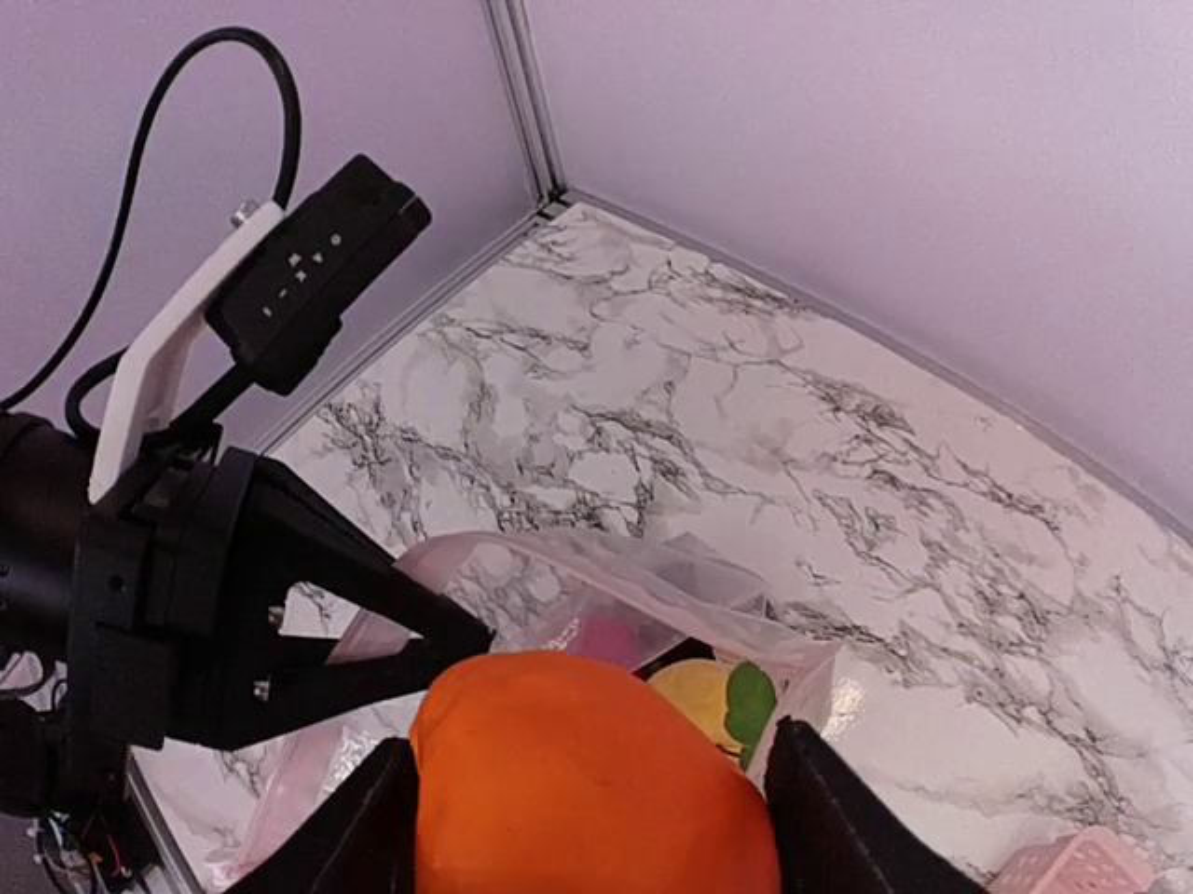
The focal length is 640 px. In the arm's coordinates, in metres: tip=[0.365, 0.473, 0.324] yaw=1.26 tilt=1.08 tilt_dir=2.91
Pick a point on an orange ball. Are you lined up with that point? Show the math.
Orange ball: at (569, 783)
Spot straight below the gripper: (588, 767)
Offset right in the image ~ -0.001 m
Offset up in the image ~ -0.003 m
Image right, in the arm's axes = (cos(yaw), sin(yaw)) = (cos(1.26), sin(1.26)) = (0.306, 0.952)
Image up, in the arm's axes = (-sin(yaw), cos(yaw)) = (-0.952, 0.306)
Move = offset right * image right + offset up * image up = -0.001 * (0.306, 0.952) + (-0.003) * (-0.952, 0.306) = (0.003, -0.002) m
New position = tip + move = (0.365, 0.473) + (0.003, -0.002) = (0.368, 0.471) m
Length of the move = sqrt(0.003**2 + (-0.002)**2) = 0.004 m
Lined up (within 0.02 m)? 0.004 < 0.02, so yes
